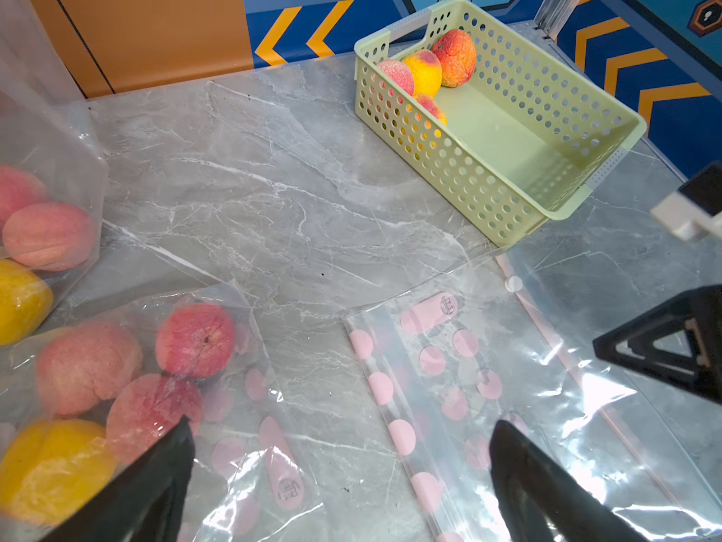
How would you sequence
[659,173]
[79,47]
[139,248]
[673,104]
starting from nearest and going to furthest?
[139,248] < [79,47] < [659,173] < [673,104]

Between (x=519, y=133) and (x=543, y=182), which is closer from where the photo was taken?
(x=543, y=182)

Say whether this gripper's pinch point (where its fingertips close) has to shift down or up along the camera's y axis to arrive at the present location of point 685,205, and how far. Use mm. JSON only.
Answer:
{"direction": "up", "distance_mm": 93}

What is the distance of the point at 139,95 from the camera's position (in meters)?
0.390

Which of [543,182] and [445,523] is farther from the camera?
[543,182]

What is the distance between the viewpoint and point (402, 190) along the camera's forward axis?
0.387 metres

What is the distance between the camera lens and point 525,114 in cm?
44.9

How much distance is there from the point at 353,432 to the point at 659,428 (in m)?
0.300

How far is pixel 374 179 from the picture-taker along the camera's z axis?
0.387m

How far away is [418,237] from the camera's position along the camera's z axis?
362 millimetres

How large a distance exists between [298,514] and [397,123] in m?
0.386

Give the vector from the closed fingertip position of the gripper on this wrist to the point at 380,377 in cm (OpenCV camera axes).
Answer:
(2.3, 4.6, 19.8)

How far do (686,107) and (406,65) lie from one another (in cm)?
47.2

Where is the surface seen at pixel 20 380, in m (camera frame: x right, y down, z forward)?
(-0.298, 0.090, 0.250)

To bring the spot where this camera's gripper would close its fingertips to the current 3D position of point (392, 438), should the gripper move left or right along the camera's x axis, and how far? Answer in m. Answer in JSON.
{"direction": "right", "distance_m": 0.033}

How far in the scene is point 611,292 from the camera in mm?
369

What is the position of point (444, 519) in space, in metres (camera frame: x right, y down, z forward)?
(0.068, 0.192, 0.259)

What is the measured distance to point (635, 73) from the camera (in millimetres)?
543

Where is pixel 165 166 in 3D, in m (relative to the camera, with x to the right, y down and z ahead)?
(-0.237, -0.118, 0.352)

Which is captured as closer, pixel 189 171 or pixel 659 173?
pixel 189 171

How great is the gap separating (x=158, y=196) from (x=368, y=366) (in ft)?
0.965

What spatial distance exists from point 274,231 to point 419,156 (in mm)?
196

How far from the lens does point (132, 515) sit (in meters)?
0.065

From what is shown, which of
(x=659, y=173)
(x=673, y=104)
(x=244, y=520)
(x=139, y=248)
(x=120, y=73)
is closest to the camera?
(x=244, y=520)

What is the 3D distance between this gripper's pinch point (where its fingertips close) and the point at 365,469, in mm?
201

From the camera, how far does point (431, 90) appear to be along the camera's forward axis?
1.361ft

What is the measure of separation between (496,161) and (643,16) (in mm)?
380
